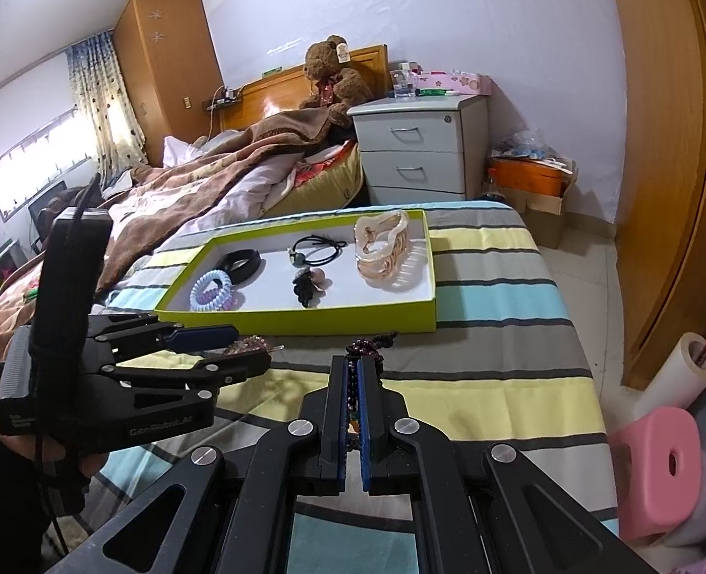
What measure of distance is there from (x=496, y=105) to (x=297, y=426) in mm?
1402

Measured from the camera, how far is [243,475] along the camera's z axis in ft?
0.206

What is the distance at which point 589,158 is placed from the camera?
92.7 centimetres

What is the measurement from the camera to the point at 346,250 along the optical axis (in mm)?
349

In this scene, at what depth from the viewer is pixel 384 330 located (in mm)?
240

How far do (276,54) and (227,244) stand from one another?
71.34 inches

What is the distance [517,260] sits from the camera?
0.918ft

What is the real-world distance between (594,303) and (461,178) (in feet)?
2.021

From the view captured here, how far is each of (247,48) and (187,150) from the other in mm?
828

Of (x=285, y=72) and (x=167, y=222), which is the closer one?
(x=167, y=222)

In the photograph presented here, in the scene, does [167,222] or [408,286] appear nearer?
[408,286]

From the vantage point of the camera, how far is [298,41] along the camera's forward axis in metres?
1.364

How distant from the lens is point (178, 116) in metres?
1.721

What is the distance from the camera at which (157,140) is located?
190.2 cm

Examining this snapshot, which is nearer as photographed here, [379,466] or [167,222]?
[379,466]

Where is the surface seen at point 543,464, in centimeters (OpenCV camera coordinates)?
(11.1, 10.2, 13.3)

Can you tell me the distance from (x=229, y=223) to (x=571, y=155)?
4.291 feet

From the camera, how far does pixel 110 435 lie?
0.299ft

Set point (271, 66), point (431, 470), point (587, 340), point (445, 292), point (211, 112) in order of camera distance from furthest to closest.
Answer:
point (211, 112) > point (271, 66) > point (587, 340) > point (445, 292) > point (431, 470)

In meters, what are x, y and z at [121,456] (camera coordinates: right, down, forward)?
(-0.194, 0.142, 0.176)

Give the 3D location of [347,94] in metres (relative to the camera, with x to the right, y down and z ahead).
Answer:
(-0.020, -0.753, 1.046)

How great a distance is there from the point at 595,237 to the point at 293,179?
127.4cm

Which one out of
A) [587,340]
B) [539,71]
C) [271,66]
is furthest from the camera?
[271,66]
